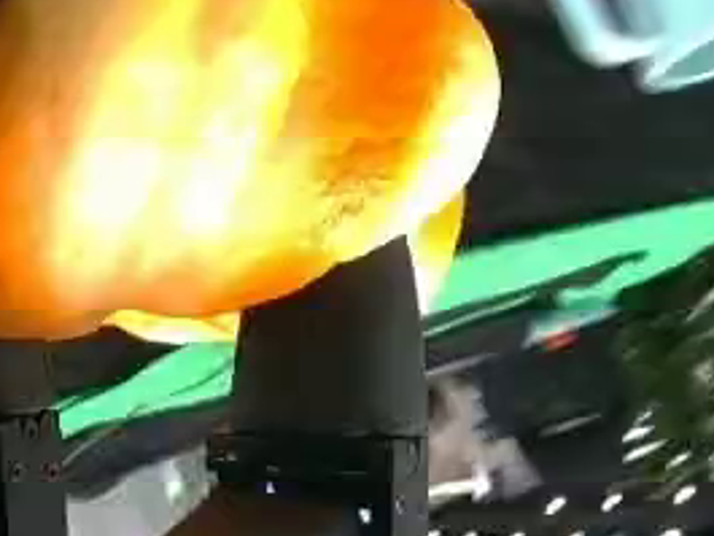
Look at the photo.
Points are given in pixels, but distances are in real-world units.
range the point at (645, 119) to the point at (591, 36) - 537 millimetres
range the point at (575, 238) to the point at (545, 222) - 55 millimetres
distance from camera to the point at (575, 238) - 882 millimetres
